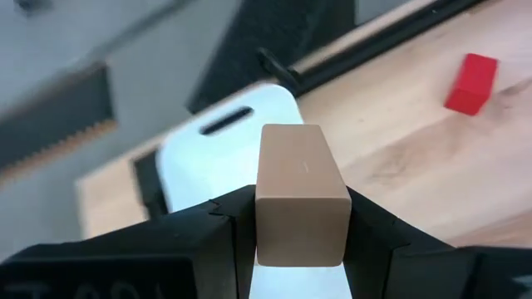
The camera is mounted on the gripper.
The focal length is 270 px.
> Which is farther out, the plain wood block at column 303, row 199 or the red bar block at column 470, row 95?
the red bar block
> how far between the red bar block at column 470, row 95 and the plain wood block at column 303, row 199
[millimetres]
256mm
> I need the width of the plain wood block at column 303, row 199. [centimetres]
2.8cm
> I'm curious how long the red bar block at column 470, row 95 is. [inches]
2.5in
